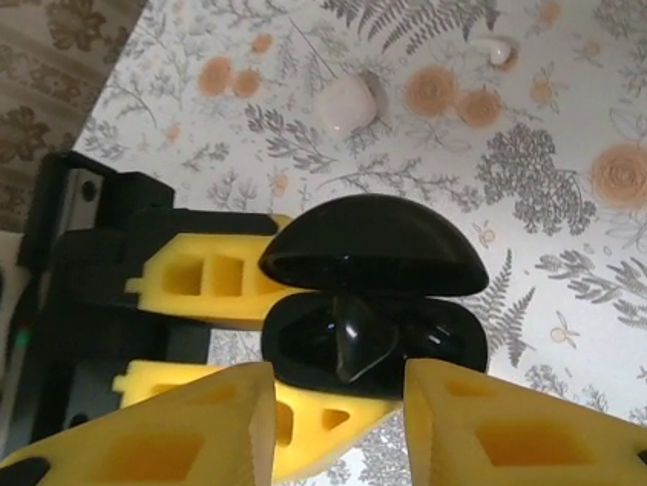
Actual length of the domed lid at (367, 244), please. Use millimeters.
approx. 41 mm

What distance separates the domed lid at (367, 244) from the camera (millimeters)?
approx. 117 mm

